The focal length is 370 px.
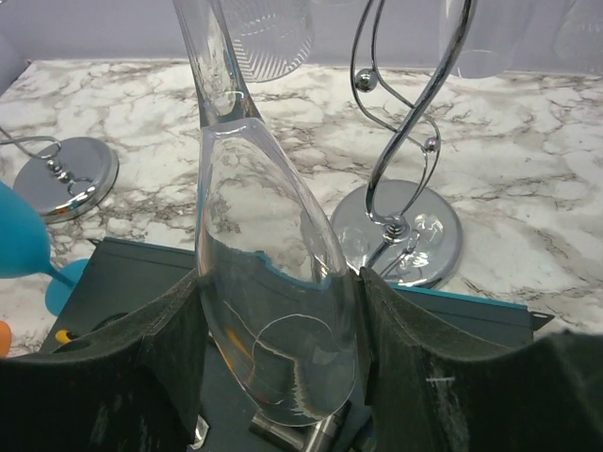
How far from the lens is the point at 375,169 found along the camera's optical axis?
298 mm

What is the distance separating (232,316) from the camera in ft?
0.42

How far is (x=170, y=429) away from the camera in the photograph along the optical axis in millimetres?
88

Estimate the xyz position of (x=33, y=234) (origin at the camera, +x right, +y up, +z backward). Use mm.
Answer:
(-252, -5, -339)

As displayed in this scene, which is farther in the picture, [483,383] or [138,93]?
[138,93]

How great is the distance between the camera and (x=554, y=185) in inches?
16.96

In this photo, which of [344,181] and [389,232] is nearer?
[389,232]

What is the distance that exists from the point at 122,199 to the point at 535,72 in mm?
618

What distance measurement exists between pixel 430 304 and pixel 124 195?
418 millimetres

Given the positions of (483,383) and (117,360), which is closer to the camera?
(483,383)

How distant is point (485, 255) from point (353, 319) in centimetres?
30.9

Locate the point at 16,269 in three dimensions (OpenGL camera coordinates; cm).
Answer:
(-26.6, -3.8, -33.7)

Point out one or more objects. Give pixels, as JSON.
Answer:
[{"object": "clear stemmed wine glass", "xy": [264, 245]}, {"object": "chrome wire rack", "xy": [396, 141]}]

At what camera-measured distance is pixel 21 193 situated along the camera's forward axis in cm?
50.8

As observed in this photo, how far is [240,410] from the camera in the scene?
1.001 feet

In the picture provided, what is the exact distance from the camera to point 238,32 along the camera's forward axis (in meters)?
0.20

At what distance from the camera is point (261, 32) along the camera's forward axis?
0.673 feet

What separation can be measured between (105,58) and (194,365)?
2.561 feet
